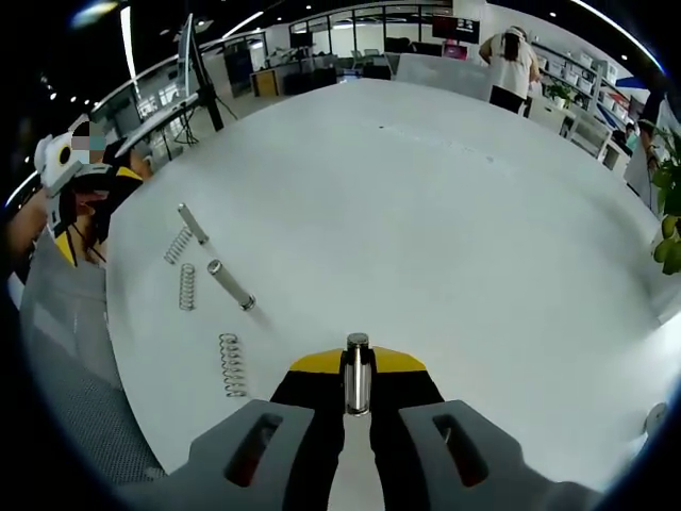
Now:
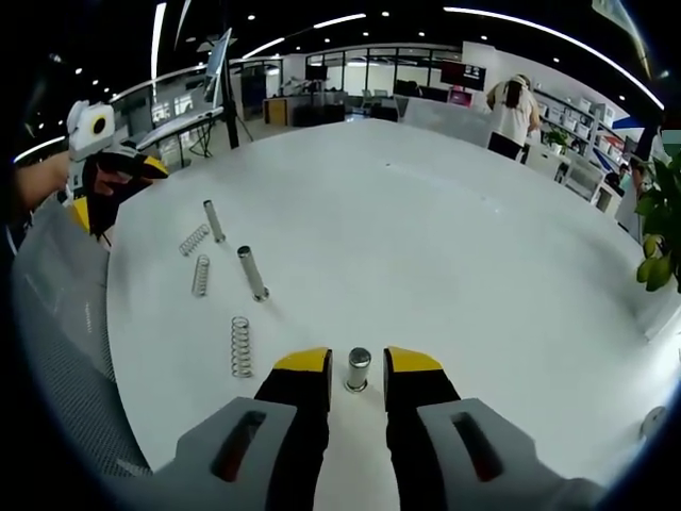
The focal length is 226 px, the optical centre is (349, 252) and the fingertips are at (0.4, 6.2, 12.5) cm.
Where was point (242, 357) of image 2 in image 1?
[234, 375]
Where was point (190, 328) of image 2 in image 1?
[183, 346]
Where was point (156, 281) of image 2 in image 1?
[148, 297]
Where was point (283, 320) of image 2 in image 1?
[271, 328]
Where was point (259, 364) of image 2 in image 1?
[251, 382]
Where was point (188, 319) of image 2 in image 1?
[180, 337]
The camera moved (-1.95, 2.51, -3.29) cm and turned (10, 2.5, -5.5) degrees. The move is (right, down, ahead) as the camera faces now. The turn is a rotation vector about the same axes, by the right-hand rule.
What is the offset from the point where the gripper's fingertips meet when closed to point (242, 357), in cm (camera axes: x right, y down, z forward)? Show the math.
Match in image 1: (234, 375)
Lens distortion: too large to triangulate
Depth by eye: about 15.2 cm
Right of the camera: about -8.6 cm
Down from the camera: about 8.5 cm
From the fingertips = (right, down, depth) - fingertips = (-8.6, 8.5, 15.2) - (0.4, 6.2, 12.5) = (-9.0, 2.3, 2.7) cm
Is that point where the fingertips would close? no
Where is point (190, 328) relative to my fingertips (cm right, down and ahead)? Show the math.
Match in image 1: (183, 346)
Lens distortion: too large to triangulate
Depth by eye: about 16.4 cm
Right of the camera: about -14.8 cm
Down from the camera: about 7.1 cm
From the fingertips = (right, down, depth) - fingertips = (-14.8, 7.1, 16.4) - (0.4, 6.2, 12.5) = (-15.2, 0.9, 3.9) cm
Is that point where the fingertips would close? no
